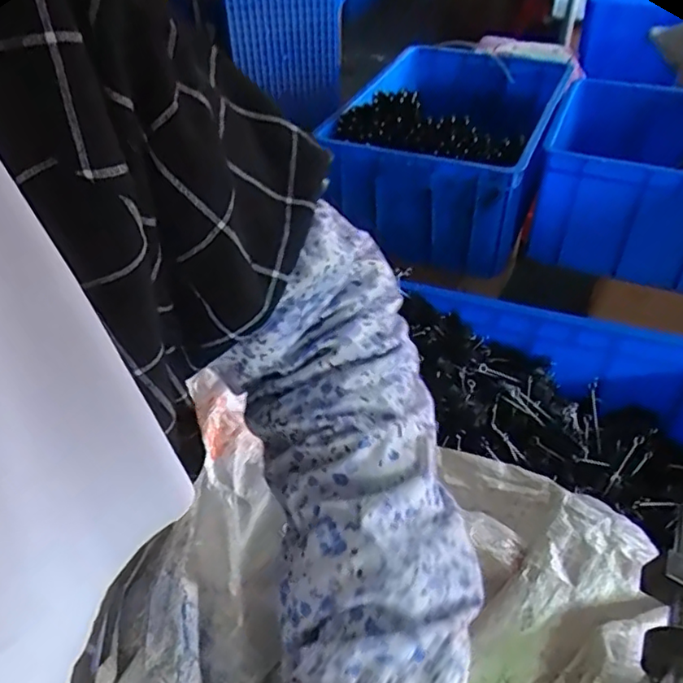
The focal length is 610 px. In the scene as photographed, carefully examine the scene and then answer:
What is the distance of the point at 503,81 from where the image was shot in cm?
140.3

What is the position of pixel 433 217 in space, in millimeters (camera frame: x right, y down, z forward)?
(176, -237, 1158)

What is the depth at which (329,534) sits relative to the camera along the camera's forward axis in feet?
0.803

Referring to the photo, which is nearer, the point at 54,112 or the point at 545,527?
the point at 54,112

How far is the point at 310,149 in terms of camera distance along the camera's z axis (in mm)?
279

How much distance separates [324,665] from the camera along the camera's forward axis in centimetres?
22.6

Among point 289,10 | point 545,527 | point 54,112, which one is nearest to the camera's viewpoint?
point 54,112

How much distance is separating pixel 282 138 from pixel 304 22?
203.0 centimetres

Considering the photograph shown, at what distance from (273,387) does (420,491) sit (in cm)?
9.1

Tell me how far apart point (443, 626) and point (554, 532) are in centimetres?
22.7

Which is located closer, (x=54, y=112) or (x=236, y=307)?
(x=54, y=112)

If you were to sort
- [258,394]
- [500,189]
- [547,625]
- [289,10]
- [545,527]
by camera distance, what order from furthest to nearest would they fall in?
1. [289,10]
2. [500,189]
3. [545,527]
4. [547,625]
5. [258,394]

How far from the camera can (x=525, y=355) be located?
89.5 centimetres

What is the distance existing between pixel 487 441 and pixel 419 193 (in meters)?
0.607

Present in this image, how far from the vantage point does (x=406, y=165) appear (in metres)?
1.141

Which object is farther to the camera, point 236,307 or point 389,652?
point 236,307

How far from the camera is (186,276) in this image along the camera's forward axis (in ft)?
0.811

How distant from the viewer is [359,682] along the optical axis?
0.220 m

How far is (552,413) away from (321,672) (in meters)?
0.603

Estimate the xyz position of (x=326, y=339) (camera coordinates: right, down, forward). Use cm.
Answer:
(-0.7, -0.1, 29.0)

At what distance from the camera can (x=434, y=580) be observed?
0.784ft

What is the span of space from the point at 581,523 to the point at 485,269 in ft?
2.701

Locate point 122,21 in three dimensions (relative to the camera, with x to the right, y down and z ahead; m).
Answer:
(-0.066, -0.097, 0.184)
